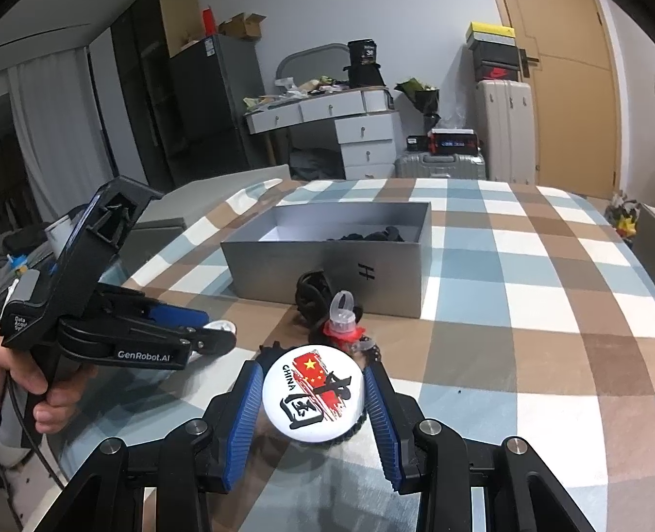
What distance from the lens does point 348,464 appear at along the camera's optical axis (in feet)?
0.43

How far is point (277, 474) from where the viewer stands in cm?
13.1

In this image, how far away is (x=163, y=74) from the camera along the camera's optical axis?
187.5cm

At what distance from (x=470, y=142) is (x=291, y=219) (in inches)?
50.92

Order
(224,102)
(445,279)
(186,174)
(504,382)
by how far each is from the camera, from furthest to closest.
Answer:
1. (186,174)
2. (224,102)
3. (445,279)
4. (504,382)

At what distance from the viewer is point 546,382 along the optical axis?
5.74 inches

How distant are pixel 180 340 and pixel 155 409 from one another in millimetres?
74

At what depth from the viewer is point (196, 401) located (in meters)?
0.18

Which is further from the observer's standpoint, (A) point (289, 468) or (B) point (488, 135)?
(B) point (488, 135)

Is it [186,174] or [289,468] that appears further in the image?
[186,174]

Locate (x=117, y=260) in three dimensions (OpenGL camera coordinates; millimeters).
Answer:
(-667, 33, -789)

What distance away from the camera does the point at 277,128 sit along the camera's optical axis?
5.937ft

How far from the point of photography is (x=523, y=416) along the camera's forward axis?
131 mm

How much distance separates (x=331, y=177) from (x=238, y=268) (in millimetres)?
1853

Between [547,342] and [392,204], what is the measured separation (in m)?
0.19

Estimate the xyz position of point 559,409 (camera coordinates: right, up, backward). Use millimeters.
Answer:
(144, -82, -126)

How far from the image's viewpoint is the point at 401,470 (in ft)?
0.20

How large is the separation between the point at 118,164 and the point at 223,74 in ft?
5.62

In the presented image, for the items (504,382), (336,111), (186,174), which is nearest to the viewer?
(504,382)

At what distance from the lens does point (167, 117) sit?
2.09m

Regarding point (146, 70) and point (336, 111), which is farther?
point (146, 70)

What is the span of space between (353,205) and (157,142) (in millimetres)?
2717

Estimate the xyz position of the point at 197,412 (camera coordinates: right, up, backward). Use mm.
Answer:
(-90, -100, -175)
